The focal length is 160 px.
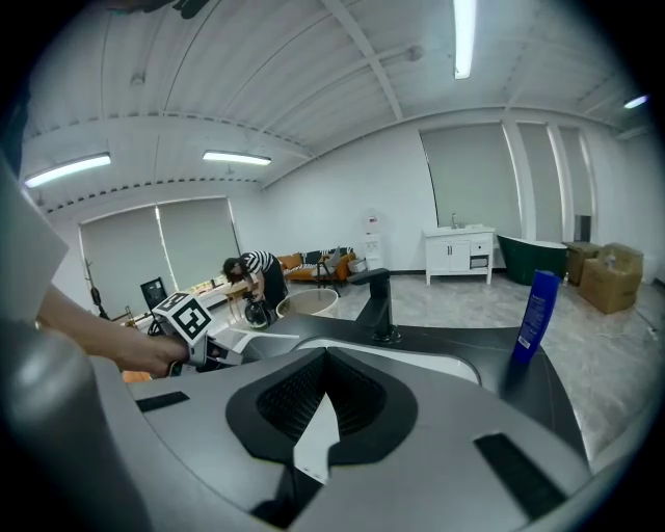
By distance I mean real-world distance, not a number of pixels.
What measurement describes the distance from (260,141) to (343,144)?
1.53 m

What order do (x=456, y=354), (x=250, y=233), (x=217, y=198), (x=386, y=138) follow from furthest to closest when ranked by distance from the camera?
(x=250, y=233) → (x=217, y=198) → (x=386, y=138) → (x=456, y=354)

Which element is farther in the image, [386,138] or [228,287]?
[228,287]

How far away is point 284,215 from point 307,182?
103.5cm

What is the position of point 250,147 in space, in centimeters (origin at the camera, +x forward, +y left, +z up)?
(204.8, 130.6, 207.7)

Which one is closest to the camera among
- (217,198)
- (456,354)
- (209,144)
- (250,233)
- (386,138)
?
(456,354)

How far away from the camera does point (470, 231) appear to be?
164.3cm

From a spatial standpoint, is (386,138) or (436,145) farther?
(386,138)

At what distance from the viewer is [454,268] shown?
6.207 ft

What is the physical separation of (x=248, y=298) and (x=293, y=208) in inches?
98.52

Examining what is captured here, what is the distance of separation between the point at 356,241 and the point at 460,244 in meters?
1.80

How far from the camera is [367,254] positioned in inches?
106.25

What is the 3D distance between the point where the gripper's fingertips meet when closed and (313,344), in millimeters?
371

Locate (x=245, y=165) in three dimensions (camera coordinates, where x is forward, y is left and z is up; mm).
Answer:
(2655, 1725, 2187)

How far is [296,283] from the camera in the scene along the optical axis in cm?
353.0

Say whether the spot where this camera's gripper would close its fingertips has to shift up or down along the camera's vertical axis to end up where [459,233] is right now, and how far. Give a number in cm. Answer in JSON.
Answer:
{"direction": "up", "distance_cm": 56.8}

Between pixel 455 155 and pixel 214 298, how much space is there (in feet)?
17.17

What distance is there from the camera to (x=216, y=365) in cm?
24.4

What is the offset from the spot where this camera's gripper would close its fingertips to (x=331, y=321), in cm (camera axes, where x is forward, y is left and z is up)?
(40.7, -1.5, -11.5)

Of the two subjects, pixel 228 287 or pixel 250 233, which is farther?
pixel 250 233

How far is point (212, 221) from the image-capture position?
2974 millimetres

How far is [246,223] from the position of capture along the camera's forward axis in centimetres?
359.9

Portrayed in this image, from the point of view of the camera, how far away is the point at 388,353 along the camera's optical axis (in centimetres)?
33.5

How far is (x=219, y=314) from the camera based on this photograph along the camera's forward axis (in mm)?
2606

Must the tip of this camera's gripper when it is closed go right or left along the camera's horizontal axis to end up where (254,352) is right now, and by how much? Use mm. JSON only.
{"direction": "left", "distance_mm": 217}

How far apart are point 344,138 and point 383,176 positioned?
3.230ft

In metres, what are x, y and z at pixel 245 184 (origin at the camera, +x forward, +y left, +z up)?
(3.397, 2.113, 2.205)
